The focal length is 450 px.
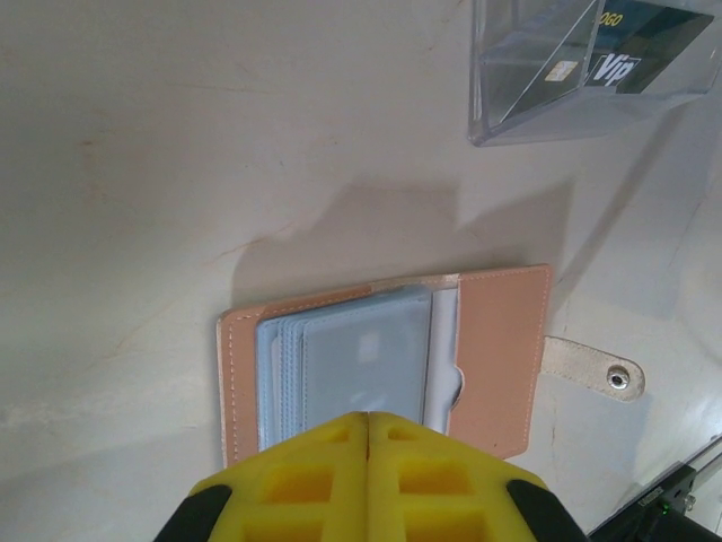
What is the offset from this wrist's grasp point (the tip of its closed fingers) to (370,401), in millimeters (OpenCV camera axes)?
(2, 15, 74)

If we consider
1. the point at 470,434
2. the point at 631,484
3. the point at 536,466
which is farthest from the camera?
the point at 631,484

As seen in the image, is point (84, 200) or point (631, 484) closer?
point (84, 200)

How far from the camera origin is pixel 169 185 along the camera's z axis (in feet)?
0.404

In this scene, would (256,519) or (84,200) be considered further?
(84,200)

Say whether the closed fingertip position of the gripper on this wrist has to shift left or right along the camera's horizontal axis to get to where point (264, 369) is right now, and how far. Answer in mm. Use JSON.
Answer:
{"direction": "left", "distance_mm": 33}

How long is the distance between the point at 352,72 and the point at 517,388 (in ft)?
0.564

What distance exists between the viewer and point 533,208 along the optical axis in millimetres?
217

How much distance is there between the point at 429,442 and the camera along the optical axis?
76 millimetres

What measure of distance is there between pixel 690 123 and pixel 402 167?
24.5 centimetres

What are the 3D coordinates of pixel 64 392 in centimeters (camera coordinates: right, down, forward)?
(-8.1, 3.3, 12.0)

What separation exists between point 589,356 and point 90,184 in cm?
22.3

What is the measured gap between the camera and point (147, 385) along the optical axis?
5.22 inches

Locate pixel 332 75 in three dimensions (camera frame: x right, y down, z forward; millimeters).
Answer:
(-9, -63, 142)

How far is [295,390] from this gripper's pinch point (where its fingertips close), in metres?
0.061

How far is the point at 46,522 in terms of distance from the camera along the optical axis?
0.413 ft

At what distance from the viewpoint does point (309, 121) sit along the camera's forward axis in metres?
0.142

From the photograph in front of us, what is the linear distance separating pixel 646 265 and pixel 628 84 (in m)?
0.170

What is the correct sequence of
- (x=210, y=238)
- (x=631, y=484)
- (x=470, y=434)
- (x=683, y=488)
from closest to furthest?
(x=210, y=238) → (x=470, y=434) → (x=631, y=484) → (x=683, y=488)

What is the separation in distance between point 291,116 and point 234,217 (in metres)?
0.036

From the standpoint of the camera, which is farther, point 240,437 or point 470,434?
point 470,434

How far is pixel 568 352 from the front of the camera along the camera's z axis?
23.0 centimetres

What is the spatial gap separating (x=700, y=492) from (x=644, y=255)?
1.282 feet

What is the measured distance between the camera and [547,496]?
6.1cm

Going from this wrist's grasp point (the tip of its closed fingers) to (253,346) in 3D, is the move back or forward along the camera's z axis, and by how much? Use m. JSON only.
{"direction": "forward", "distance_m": 0.049}

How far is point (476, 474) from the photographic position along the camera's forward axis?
0.066 meters

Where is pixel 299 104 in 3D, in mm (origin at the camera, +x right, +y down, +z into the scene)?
(-19, -52, 139)
